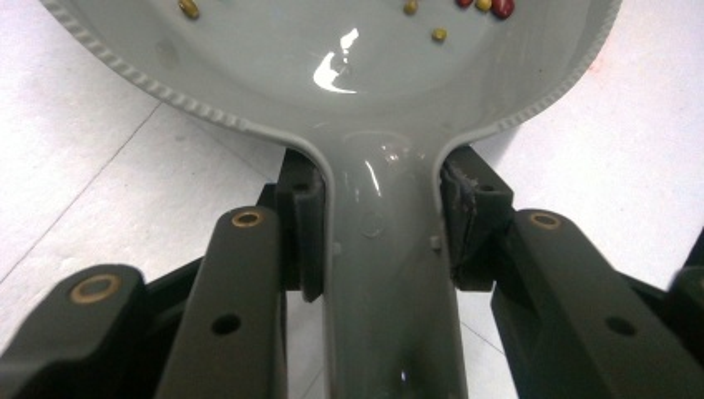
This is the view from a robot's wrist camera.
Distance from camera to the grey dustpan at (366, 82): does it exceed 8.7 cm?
Yes.
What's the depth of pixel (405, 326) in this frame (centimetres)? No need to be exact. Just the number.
8
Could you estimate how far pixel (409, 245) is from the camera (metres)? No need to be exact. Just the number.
0.09
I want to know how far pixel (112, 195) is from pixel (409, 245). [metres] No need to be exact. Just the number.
0.09
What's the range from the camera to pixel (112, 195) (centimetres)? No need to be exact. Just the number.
11
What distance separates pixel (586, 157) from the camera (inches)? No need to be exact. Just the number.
6
